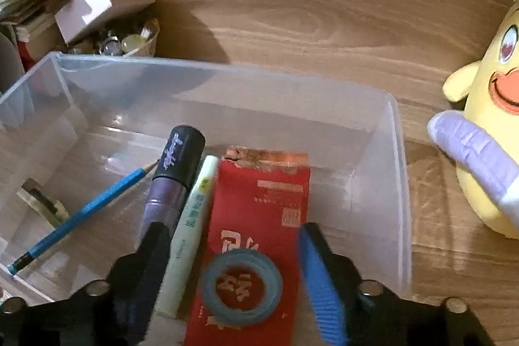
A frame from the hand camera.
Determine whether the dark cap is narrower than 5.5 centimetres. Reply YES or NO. YES
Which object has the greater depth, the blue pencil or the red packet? The blue pencil
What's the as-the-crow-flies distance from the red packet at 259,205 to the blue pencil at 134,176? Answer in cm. About 9 centimetres
